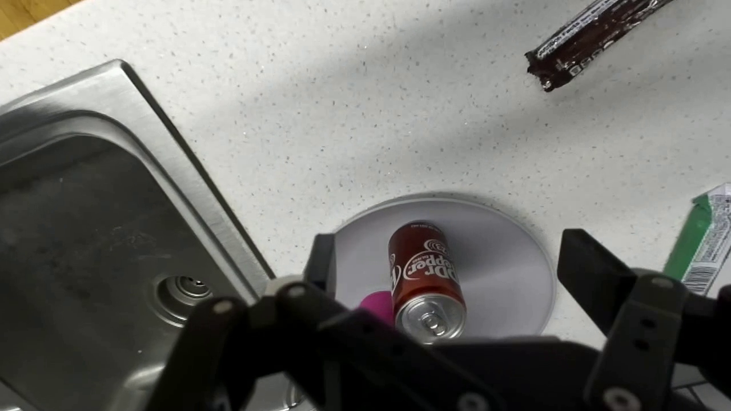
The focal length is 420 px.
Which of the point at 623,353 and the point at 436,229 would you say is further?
the point at 436,229

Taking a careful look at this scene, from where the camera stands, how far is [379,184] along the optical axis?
0.38 m

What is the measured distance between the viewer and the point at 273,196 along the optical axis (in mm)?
385

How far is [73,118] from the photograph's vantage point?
1.148 ft

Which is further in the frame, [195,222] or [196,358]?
[195,222]

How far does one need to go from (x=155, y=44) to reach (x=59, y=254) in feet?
1.39

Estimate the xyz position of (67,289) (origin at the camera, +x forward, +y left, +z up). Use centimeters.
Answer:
(61.2, 44.3, -13.1)

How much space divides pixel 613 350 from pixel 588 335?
0.46 metres

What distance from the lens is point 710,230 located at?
0.38 m

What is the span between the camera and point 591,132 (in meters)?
0.35

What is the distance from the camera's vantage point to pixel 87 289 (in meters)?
0.61

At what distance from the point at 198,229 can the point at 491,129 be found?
11.35 inches

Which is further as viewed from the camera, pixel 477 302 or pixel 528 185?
pixel 477 302

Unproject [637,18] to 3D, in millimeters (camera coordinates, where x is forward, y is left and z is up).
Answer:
(281, -180, 123)

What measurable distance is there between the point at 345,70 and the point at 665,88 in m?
0.26

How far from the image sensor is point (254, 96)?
1.108 ft

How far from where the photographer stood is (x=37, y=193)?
1.733 feet
